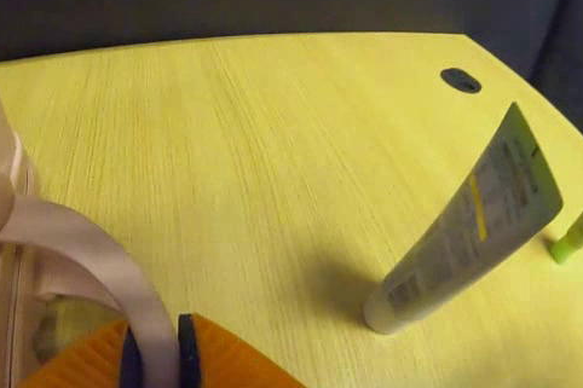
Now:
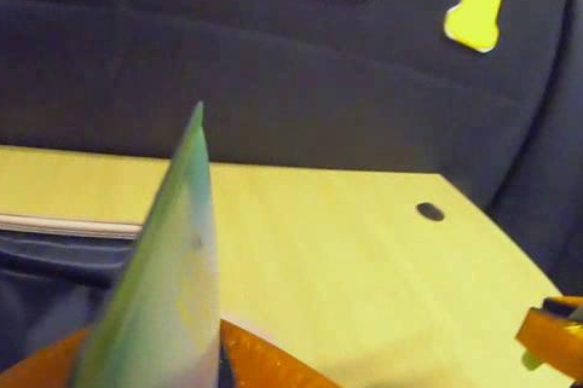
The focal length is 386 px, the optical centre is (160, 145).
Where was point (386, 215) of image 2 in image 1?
[402, 88]
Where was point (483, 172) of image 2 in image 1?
[519, 35]
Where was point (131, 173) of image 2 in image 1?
[50, 76]
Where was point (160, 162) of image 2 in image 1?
[88, 55]
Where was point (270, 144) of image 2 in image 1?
[221, 11]
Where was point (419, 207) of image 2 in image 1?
[445, 74]
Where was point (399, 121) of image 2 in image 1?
out of view
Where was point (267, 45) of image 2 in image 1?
out of view
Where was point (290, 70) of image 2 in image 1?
out of view
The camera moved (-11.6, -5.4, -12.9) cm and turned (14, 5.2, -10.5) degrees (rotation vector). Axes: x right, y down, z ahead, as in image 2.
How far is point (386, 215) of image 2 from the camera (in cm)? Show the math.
Same point in image 1: (402, 88)
Lens distortion: too large to triangulate
Depth by eye ≈ 50.6 cm
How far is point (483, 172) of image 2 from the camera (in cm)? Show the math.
Same point in image 1: (519, 35)
Lens distortion: too large to triangulate
Depth by eye ≈ 60.7 cm
